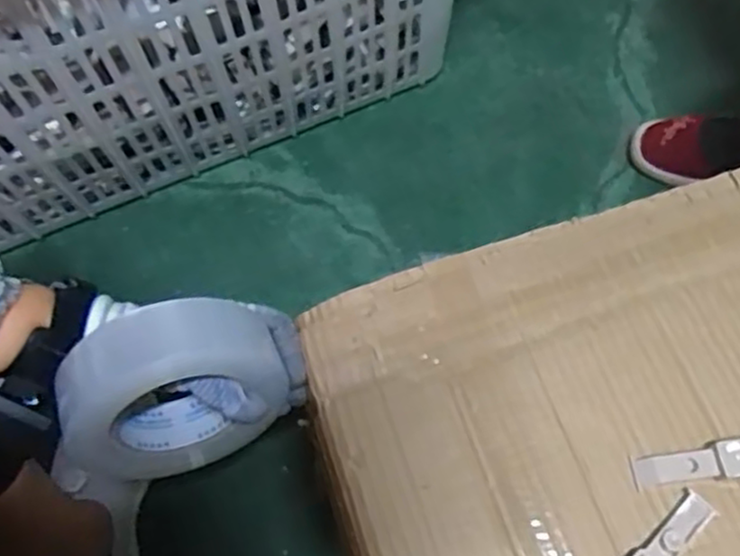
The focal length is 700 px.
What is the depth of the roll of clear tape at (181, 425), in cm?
42.0
